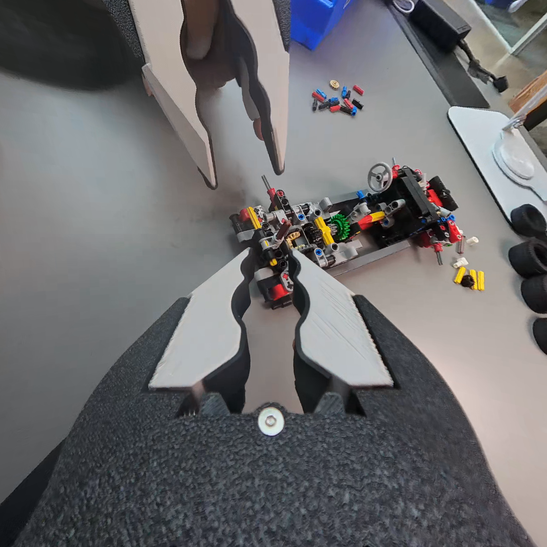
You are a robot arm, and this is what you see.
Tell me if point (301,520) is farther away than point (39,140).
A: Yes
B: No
B
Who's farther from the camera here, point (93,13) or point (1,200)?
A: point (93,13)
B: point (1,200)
A
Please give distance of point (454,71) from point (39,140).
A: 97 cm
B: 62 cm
B
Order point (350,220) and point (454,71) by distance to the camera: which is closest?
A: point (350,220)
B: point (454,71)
A
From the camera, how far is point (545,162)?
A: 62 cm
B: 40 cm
B
